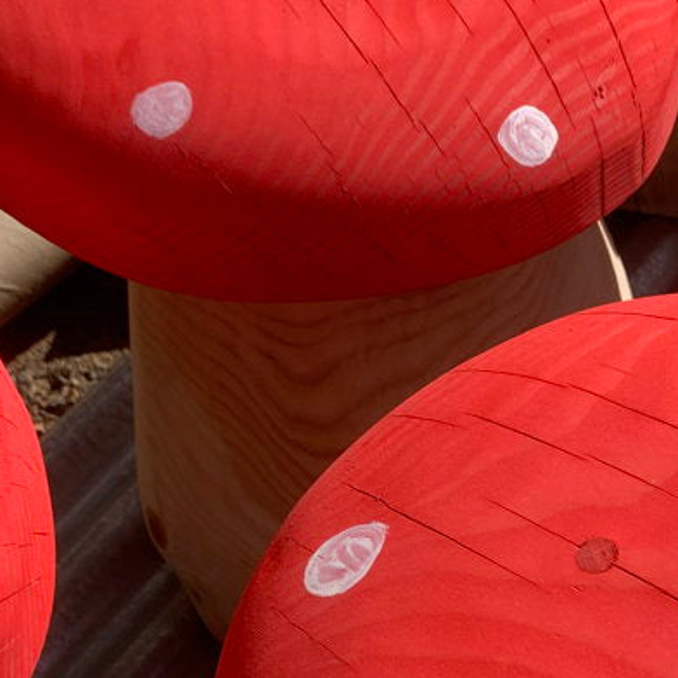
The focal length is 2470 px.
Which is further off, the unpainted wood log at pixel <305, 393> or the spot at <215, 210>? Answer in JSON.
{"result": "unpainted wood log at pixel <305, 393>"}
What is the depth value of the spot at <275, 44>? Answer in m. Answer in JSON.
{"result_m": 0.922}
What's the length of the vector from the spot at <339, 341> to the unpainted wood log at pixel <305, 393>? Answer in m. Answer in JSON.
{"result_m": 0.033}
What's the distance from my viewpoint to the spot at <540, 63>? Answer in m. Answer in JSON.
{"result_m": 0.947}
